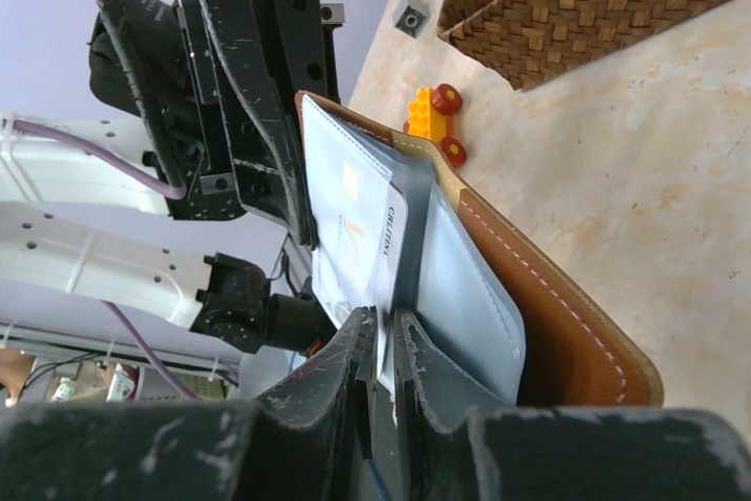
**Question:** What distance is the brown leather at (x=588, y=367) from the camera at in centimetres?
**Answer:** Depth: 8.6 cm.

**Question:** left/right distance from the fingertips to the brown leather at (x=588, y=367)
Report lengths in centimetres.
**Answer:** About 4.1 cm right.

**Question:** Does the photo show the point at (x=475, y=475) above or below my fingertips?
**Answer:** The point at (x=475, y=475) appears below the fingertips in the photo.

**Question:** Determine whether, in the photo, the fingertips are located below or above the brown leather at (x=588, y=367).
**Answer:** The fingertips appear above the brown leather at (x=588, y=367) in the photo.

